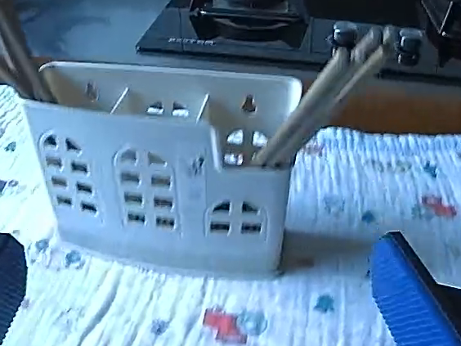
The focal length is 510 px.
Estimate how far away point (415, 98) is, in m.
0.61
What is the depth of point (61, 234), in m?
0.41
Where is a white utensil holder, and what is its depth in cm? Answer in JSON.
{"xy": [144, 153], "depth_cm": 32.8}
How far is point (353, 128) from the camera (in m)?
0.55
